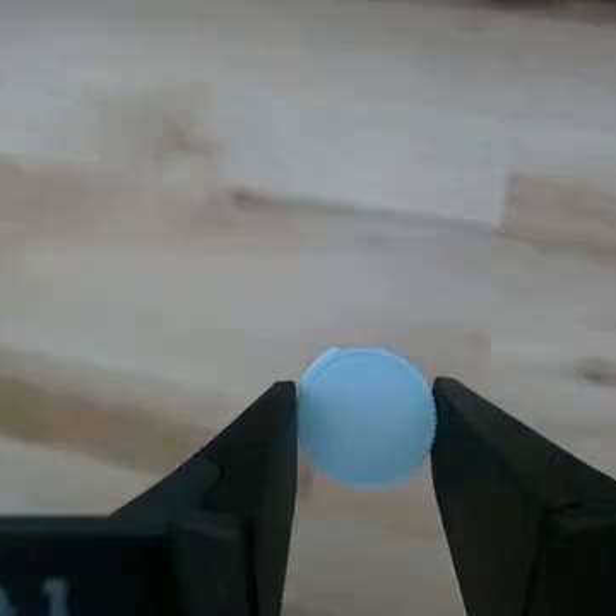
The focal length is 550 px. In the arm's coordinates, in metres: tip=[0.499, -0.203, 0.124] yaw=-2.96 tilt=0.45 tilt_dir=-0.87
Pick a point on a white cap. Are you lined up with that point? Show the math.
White cap: pixel (365, 416)
Spot straight below the gripper: (355, 404)
Gap right in the image ~ 0.003 m
Gap up in the image ~ -0.001 m
Image right, in the arm's axes = (cos(yaw), sin(yaw)) = (cos(-2.96), sin(-2.96)) = (-0.984, -0.181)
Image up, in the arm's axes = (-sin(yaw), cos(yaw)) = (0.181, -0.984)
Move = gap right * image right + gap up * image up = 0.003 * (-0.984, -0.181) + (-0.001) * (0.181, -0.984) = (-0.003, 0.000) m
New position = tip + move = (0.499, -0.203) + (-0.003, 0.000) = (0.496, -0.203) m
Length of the move = sqrt((-0.003)**2 + 0.000**2) = 0.003 m
Lined up (within 0.02 m)? 0.003 < 0.02, so yes
